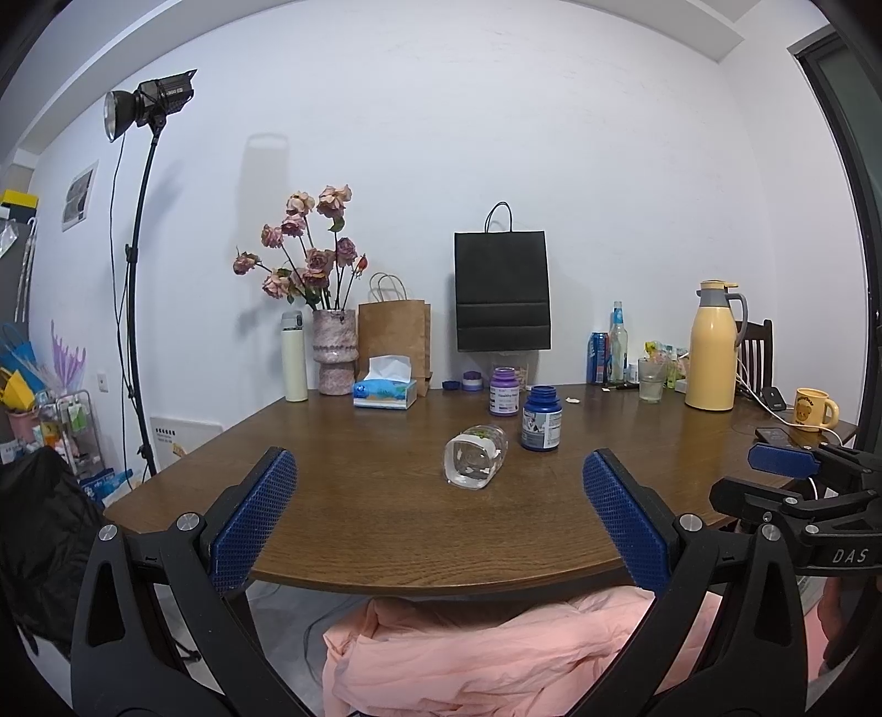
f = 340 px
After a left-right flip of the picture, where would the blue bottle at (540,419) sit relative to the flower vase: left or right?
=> Left
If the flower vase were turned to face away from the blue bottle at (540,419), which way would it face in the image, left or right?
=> Left
